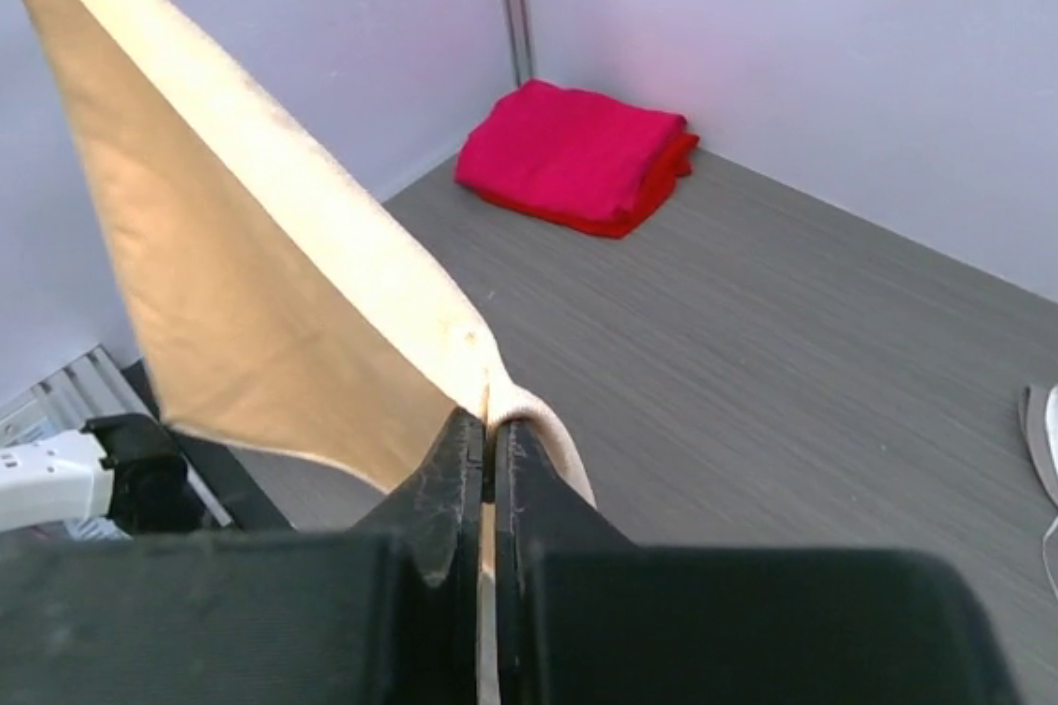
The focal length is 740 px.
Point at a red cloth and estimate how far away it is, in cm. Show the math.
Location: (582, 160)
Opposite edges: (473, 131), (674, 185)
Apparent size = sqrt((674 - 473)**2 + (185 - 131)**2) = 208 px
Physical size ~ 29.0 cm
Distance = focal length * physical size / apparent size = 740 * 29.0 / 208 = 103.2 cm
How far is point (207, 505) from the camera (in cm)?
72.5
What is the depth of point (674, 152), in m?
0.94
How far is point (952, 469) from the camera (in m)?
0.65
